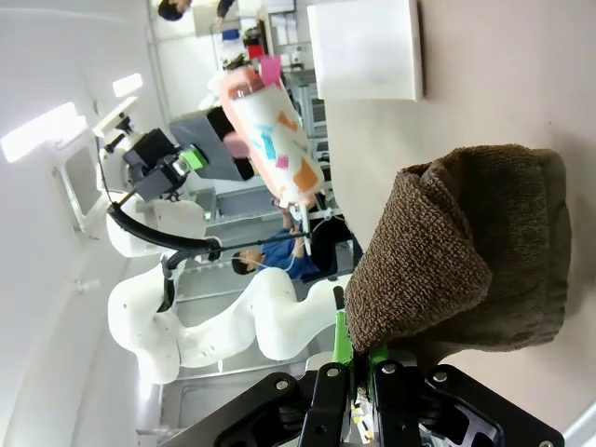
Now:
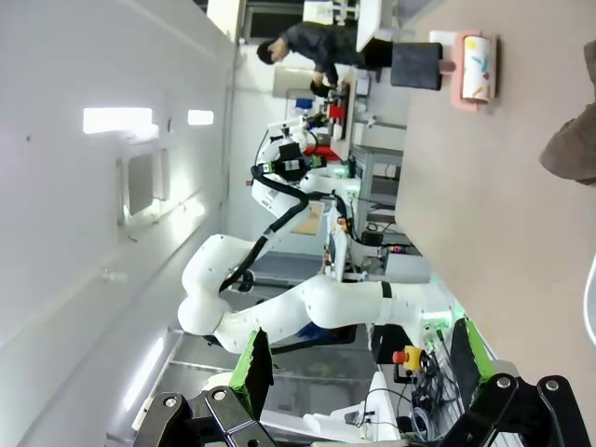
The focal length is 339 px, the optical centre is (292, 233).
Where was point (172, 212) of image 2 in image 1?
hidden
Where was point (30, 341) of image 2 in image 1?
[36, 384]
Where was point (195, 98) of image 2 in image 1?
[115, 68]
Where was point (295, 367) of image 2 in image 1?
hidden
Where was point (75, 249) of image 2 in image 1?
[43, 276]
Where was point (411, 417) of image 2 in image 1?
hidden
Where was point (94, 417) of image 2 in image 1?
[120, 421]
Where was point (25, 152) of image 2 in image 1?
out of view
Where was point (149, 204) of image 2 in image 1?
[99, 196]
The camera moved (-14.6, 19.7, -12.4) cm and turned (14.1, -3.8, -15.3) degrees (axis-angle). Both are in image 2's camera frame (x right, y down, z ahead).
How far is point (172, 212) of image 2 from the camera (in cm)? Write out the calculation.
Match in image 1: hidden, so can't triangulate
Estimated depth ~ 369.1 cm
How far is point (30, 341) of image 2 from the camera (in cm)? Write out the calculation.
Match in image 1: (36, 384)
Lens distortion: too large to triangulate
Estimated depth ~ 148.0 cm
